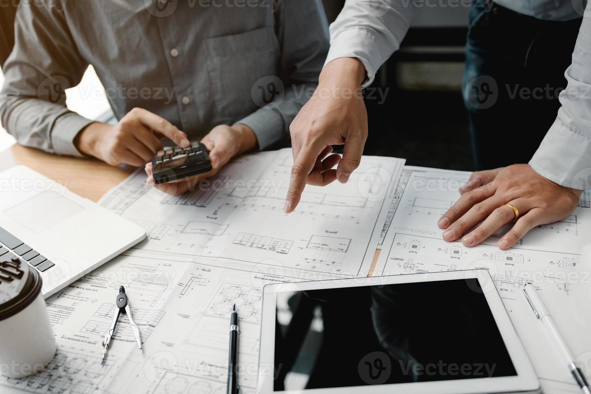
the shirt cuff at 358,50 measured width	7.5 centimeters
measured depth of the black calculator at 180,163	80.6 centimeters
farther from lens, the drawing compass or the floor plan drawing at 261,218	the floor plan drawing
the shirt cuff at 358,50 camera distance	78.2 centimeters
